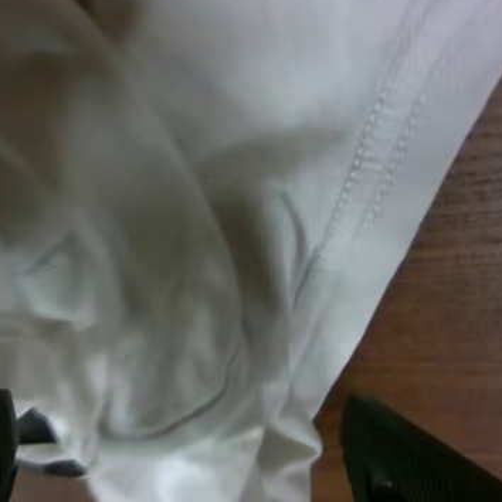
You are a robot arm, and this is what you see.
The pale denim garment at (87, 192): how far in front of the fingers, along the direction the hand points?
Approximately 1.0 in.
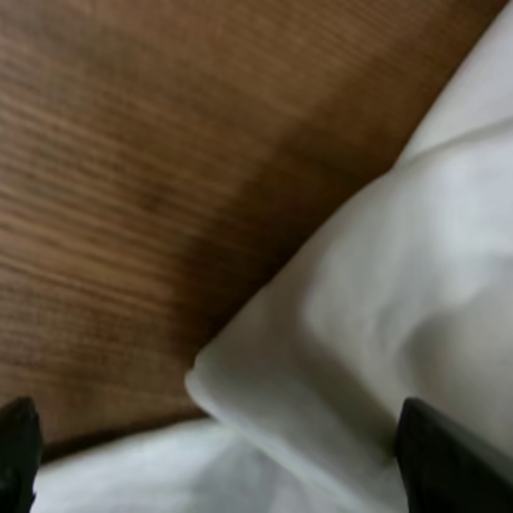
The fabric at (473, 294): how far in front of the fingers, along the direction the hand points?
Approximately 1.7 in.
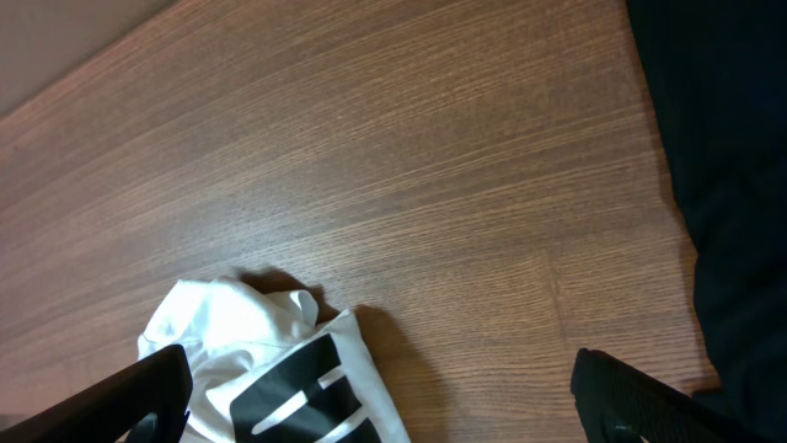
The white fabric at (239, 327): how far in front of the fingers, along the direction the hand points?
Approximately 6.3 in.
